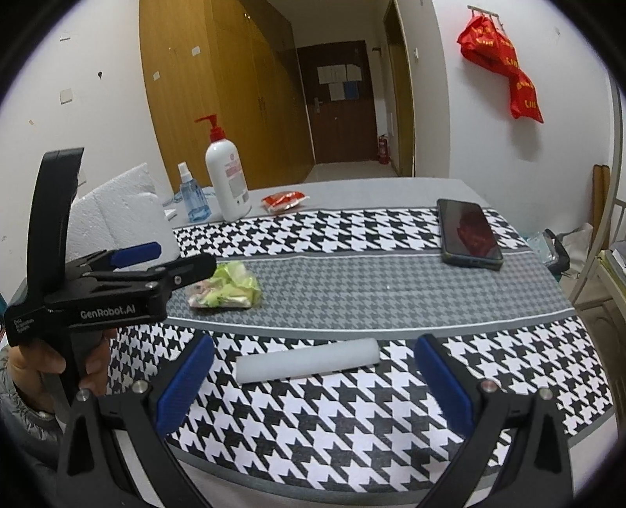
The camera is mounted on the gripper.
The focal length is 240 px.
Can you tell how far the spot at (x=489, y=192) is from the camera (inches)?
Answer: It's roughly 41.9 in from the lens.
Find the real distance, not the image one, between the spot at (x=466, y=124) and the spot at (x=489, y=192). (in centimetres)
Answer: Approximately 42.3 cm.
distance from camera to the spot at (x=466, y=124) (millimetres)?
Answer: Estimated at 884 mm.
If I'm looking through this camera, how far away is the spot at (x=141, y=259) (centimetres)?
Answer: Roughly 19.5 cm from the viewpoint.
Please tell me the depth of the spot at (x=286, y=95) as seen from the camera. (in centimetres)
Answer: Estimated at 229.6 cm.
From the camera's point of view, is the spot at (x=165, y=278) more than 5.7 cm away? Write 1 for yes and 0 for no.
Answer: 1
